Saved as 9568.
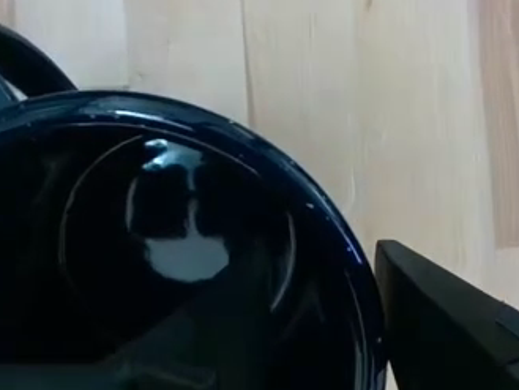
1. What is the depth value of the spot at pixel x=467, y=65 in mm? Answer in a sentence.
Its depth is about 193 millimetres.
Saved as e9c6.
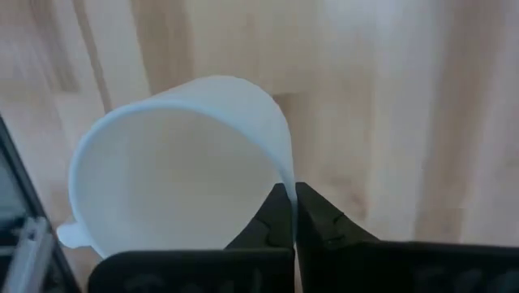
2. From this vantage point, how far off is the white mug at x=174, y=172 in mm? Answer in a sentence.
That's 139 millimetres.
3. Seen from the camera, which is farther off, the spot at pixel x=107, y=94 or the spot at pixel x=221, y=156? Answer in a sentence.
The spot at pixel x=107, y=94 sits farther back.
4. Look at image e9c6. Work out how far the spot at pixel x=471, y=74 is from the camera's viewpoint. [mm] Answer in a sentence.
I'd estimate 195 millimetres.
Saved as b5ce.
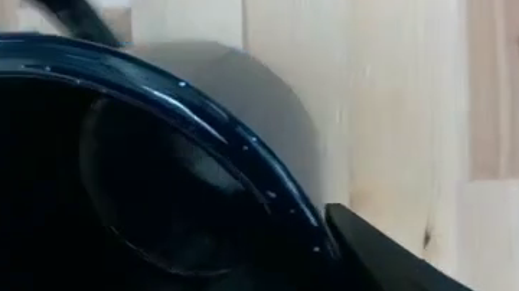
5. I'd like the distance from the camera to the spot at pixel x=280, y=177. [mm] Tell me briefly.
About 76 millimetres from the camera.
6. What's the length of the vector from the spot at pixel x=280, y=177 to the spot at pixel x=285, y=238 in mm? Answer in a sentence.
That's roughly 10 millimetres.
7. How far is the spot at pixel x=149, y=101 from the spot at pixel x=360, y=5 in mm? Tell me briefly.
133 millimetres or so.
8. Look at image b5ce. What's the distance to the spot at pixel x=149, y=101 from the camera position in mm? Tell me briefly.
Looks like 75 millimetres.
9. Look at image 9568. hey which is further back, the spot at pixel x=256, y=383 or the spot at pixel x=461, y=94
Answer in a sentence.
The spot at pixel x=461, y=94 is more distant.
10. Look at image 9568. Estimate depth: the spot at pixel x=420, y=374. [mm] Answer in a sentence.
It's 82 millimetres away.
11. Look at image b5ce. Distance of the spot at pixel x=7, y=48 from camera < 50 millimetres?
No
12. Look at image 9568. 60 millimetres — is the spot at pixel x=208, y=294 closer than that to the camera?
No
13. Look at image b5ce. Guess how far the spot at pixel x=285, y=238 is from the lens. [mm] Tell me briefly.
Looks like 78 millimetres.
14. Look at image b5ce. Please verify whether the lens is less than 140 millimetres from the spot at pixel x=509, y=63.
No
